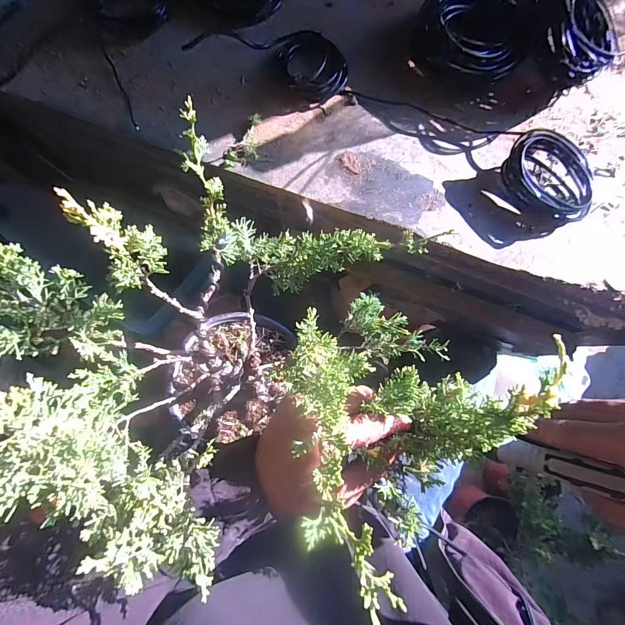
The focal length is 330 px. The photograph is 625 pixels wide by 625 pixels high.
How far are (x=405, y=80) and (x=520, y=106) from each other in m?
0.118

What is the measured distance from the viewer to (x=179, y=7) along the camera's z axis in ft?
1.082

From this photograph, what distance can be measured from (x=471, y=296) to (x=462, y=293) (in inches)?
0.41

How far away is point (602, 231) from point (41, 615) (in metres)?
0.498

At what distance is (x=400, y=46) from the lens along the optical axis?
0.335 meters

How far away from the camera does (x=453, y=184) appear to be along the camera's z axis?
317 mm

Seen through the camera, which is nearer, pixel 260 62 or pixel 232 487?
pixel 232 487

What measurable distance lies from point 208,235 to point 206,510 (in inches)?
7.62

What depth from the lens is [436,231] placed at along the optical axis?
309mm

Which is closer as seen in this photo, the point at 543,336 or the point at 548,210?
the point at 548,210

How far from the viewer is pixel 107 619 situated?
17.9 centimetres

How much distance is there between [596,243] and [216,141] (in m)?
0.371

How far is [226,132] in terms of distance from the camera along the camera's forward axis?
318 mm

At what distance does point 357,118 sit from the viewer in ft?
1.074

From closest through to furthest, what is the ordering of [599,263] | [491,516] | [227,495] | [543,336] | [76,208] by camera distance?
[76,208] < [227,495] < [599,263] < [543,336] < [491,516]

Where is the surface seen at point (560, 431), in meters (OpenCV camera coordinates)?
(0.158, 0.076, 0.209)

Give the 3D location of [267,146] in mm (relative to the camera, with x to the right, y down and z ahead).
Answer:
(-43, -161, 318)

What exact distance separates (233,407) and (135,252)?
0.688 ft

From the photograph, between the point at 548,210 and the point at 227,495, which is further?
the point at 548,210

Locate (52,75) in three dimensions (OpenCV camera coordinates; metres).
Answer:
(-0.252, -0.230, 0.319)

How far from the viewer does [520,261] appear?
305mm

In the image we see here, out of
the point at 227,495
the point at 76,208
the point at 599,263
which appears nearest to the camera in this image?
the point at 76,208

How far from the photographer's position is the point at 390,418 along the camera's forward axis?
23.8cm
